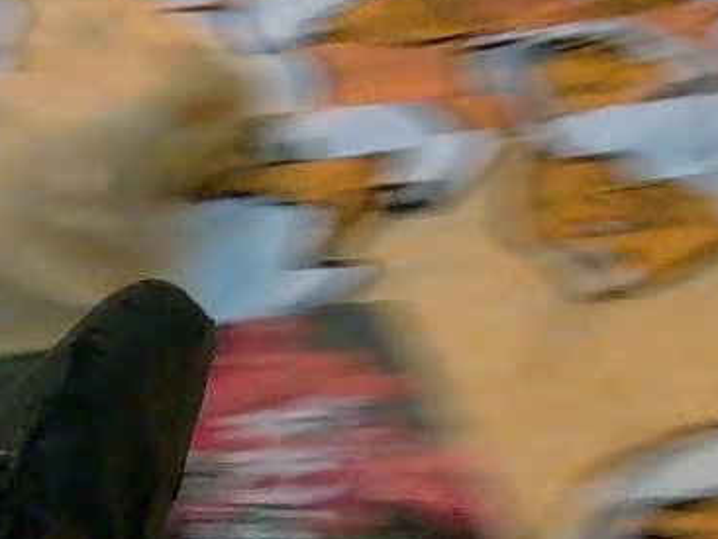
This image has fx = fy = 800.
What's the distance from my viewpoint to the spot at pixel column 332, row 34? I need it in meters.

~0.573 m.

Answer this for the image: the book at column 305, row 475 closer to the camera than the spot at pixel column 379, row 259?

Yes.

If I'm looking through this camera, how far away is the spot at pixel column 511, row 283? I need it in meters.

~0.359 m.

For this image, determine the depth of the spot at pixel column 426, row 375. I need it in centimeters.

~31.3 cm.

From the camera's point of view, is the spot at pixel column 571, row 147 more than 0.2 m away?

Yes.

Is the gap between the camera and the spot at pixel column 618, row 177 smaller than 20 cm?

No.

